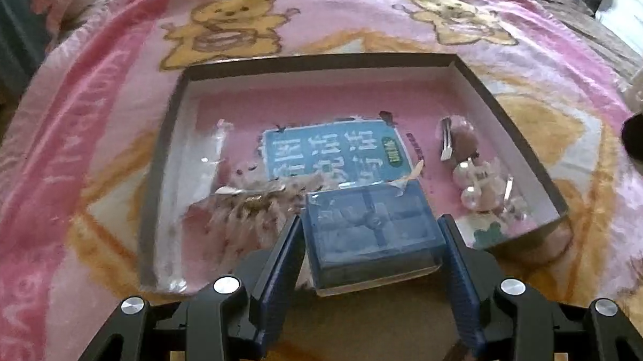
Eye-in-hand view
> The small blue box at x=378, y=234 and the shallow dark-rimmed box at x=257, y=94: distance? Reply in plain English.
0.26 meters
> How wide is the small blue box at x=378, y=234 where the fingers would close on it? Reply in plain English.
About 0.04 meters, judging by the image.
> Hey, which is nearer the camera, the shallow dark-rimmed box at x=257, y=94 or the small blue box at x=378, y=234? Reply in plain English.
The small blue box is closer.
